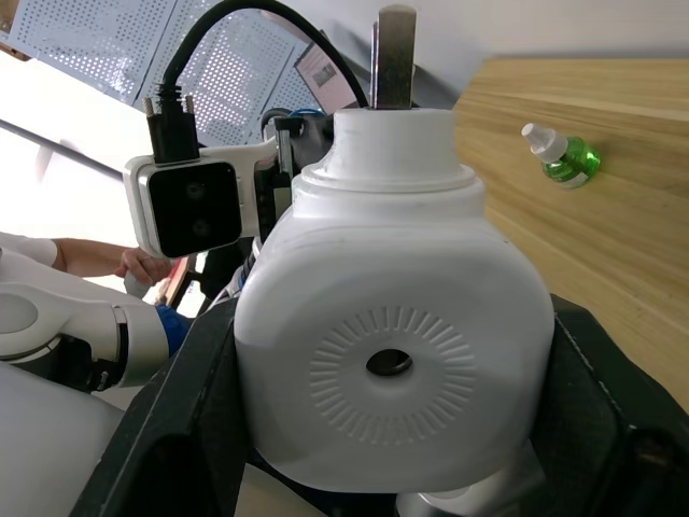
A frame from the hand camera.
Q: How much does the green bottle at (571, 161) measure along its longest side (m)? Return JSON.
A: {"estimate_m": 0.079}
